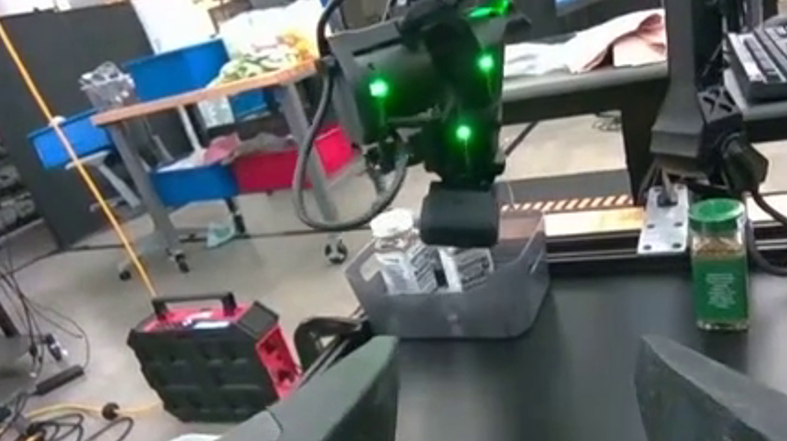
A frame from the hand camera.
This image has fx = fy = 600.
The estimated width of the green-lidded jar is 4.2 centimetres.
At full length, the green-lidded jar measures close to 11.2 centimetres.
